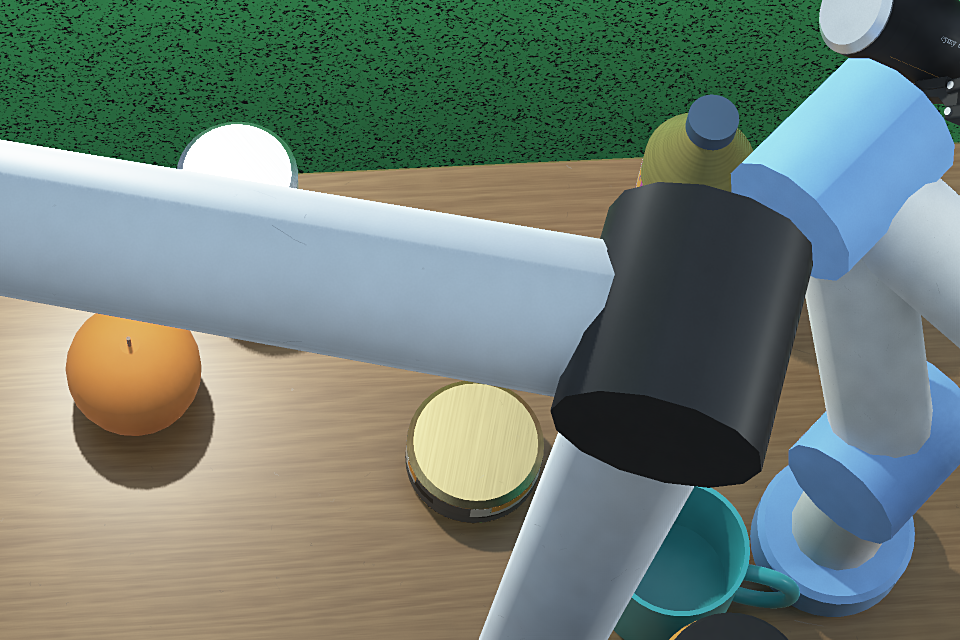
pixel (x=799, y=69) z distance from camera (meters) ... 2.33
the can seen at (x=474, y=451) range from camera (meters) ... 1.53
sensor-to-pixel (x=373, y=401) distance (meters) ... 1.58
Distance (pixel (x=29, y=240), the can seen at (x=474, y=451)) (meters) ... 0.69
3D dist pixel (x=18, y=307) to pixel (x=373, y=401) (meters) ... 0.23
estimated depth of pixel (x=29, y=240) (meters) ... 0.87
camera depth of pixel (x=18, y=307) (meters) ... 1.59
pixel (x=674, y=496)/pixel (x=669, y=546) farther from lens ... pixel (x=669, y=546)
